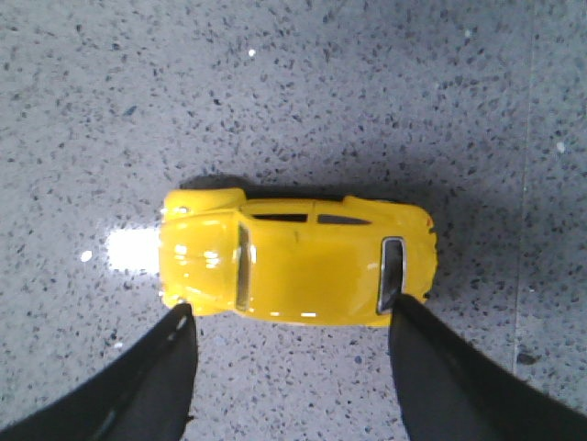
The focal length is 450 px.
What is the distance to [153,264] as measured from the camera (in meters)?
0.188

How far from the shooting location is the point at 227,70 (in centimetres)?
17.6

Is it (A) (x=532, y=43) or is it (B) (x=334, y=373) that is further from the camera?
(B) (x=334, y=373)

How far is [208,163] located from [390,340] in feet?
0.336

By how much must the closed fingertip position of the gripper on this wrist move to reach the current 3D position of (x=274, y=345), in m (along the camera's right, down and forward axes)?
(-0.010, 0.025, 0.073)

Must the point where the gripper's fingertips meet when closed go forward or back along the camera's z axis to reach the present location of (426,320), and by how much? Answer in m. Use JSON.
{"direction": "back", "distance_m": 0.018}

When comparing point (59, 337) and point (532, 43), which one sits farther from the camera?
point (59, 337)

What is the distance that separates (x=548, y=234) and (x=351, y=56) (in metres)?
0.103

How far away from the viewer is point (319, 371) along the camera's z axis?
0.190m

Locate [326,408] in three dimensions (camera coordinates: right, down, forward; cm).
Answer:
(1.5, 8.3, 19.1)

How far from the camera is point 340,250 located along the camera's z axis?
0.483 ft

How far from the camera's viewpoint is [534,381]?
0.185 metres

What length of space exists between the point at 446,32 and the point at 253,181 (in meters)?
0.092

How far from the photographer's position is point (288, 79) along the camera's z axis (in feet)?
0.576

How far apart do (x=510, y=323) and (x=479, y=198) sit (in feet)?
0.172

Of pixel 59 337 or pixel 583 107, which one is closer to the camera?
pixel 583 107

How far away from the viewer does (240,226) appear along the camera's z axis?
0.511ft

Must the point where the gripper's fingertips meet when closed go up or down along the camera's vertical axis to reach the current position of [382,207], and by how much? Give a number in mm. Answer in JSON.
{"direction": "up", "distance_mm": 33}

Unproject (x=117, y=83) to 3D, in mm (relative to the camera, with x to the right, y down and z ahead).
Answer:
(-68, -50, 179)

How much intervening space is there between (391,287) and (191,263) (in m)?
0.070

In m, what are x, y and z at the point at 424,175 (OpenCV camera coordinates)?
(0.052, -0.013, 0.177)

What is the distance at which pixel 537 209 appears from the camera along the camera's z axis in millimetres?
177

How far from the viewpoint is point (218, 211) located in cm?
16.2

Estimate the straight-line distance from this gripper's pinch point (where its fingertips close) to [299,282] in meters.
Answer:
0.034
